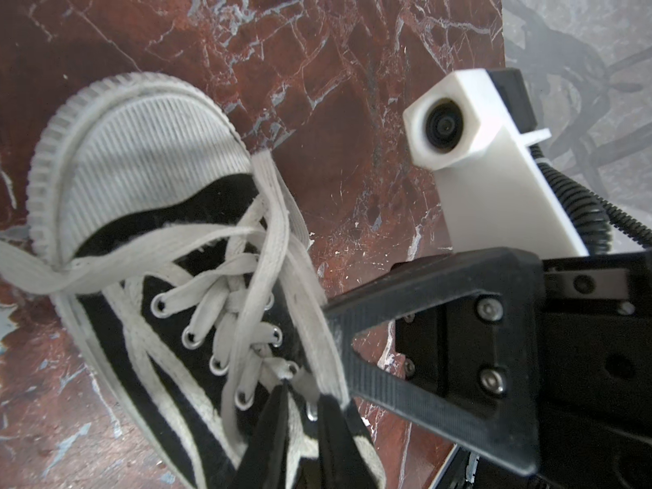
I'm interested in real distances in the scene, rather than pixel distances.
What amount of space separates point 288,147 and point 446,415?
6.14 inches

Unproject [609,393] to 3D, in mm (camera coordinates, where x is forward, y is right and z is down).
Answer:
(86, 80, 40)

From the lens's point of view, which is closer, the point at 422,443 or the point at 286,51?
the point at 286,51

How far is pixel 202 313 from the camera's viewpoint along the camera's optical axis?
10.1cm

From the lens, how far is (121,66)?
4.66 inches

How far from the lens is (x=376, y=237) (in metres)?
0.244

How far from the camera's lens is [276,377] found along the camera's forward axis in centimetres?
10.3

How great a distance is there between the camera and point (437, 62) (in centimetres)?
29.4

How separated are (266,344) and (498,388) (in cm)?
8.0

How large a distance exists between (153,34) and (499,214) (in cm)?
17.9

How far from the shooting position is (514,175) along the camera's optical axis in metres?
0.118

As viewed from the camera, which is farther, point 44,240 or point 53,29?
point 53,29

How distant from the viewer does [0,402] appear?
0.098 m

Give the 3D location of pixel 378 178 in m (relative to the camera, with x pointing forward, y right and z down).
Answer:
(0.242, 0.045, -0.054)

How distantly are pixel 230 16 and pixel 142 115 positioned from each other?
97 millimetres

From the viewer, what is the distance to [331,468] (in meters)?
0.061

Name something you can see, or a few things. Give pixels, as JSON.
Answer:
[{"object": "flat white lace", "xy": [299, 423]}]

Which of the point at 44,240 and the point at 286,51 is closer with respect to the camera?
the point at 44,240
